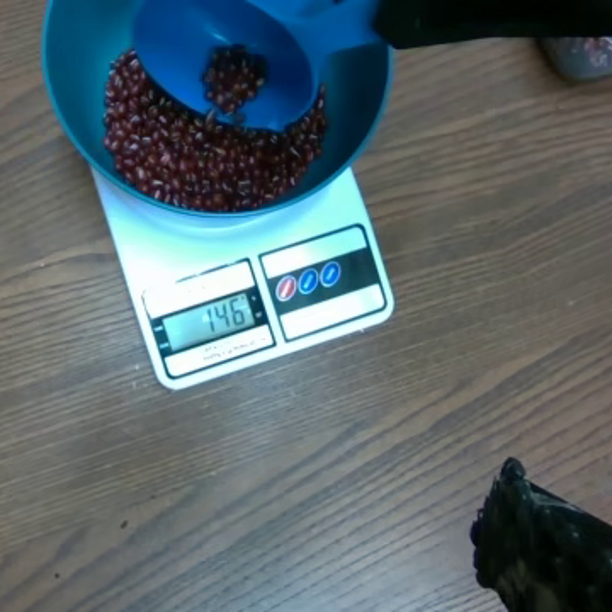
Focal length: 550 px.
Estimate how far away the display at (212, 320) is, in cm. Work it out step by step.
Real size ≈ 5.3 cm
Opposite edges: (167, 335), (251, 308)
Size in pixels = √((251 - 167)² + (335 - 308)²) = 88 px
Depth = focal length · real size / size in pixels = 550 · 5.3 / 88 = 33.1 cm
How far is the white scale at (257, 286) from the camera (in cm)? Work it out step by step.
Real size ≈ 15.2 cm
Opposite edges: (128, 283), (365, 211)
Size in pixels = √((365 - 128)² + (283 - 211)²) = 248 px
Depth = focal length · real size / size in pixels = 550 · 15.2 / 248 = 33.7 cm
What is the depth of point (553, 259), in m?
0.369
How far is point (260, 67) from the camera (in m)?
0.285
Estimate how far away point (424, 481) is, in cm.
34.8
